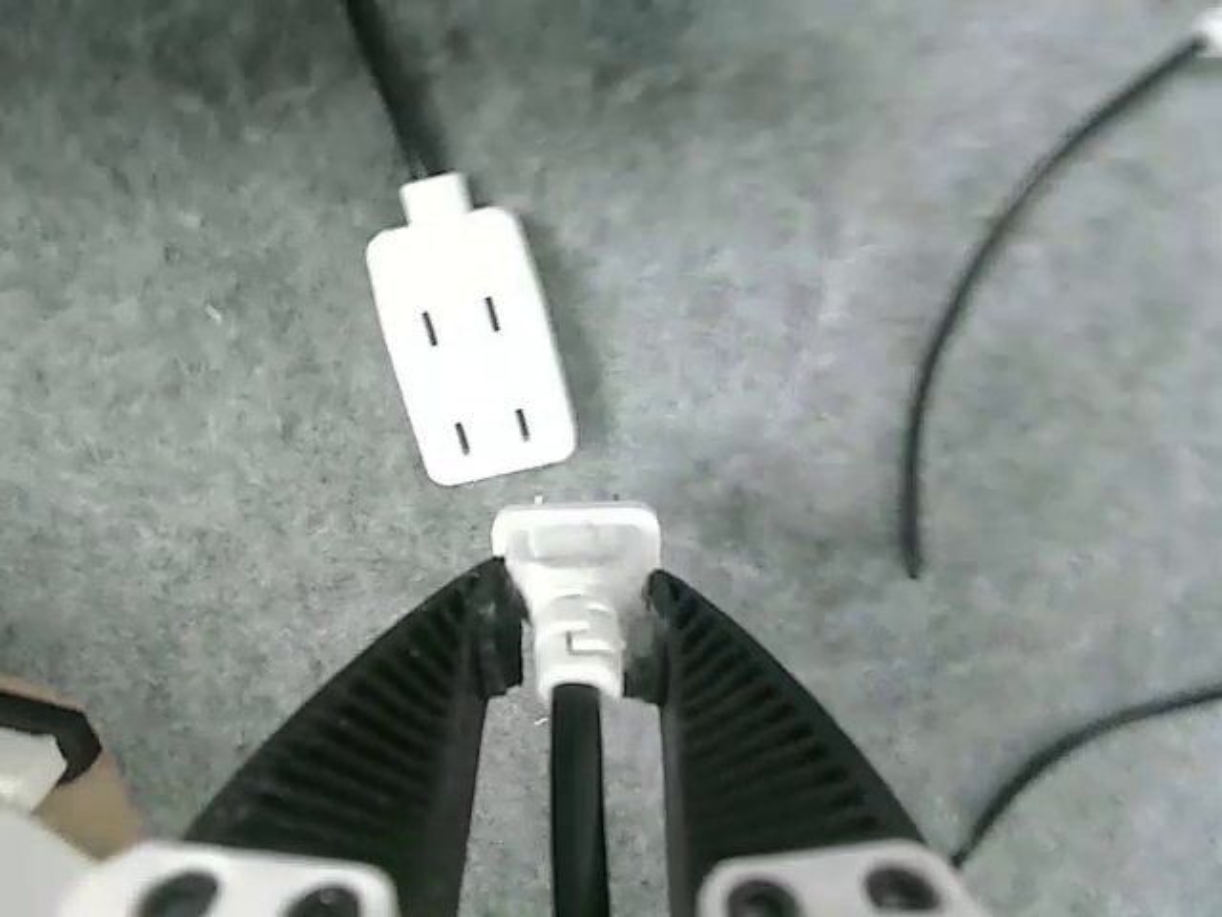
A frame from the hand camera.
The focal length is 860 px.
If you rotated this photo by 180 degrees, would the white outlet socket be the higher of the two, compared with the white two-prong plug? No
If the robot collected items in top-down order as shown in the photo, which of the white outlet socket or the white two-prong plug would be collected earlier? The white outlet socket
